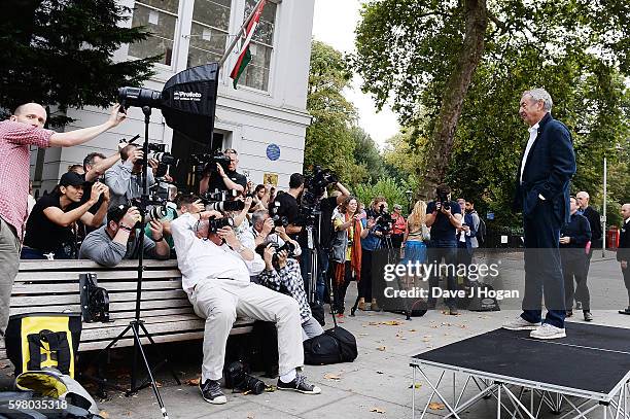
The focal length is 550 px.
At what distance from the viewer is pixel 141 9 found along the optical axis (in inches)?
486

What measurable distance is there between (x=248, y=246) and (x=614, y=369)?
358cm

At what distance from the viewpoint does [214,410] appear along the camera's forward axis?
14.2ft

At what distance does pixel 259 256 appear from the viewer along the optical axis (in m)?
5.72

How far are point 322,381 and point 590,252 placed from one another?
7.25 metres

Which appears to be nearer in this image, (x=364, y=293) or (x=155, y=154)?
(x=155, y=154)

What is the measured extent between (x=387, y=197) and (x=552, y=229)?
1035 inches

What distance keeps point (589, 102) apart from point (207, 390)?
2170cm

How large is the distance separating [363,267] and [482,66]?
13.9 meters

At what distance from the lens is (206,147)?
246 inches

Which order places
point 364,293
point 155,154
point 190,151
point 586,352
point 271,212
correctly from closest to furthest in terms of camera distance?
1. point 586,352
2. point 155,154
3. point 271,212
4. point 364,293
5. point 190,151

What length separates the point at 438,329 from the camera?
8.28 m

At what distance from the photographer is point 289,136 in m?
15.2

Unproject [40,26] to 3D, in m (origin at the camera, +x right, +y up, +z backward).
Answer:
(-4.33, 2.89, -8.60)

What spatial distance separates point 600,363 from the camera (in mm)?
4000

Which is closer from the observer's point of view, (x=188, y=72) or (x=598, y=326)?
(x=188, y=72)

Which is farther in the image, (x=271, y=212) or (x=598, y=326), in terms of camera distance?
(x=271, y=212)

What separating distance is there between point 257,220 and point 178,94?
2107 millimetres

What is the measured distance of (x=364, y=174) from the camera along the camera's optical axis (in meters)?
56.9

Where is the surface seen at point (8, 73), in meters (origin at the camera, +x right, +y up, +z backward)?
(-4.77, 2.12, -8.50)

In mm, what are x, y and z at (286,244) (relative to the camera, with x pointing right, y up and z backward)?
(-312, -386, -6020)

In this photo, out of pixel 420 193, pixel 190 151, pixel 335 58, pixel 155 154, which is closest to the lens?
pixel 155 154

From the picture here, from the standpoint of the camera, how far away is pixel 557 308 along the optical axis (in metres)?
4.91
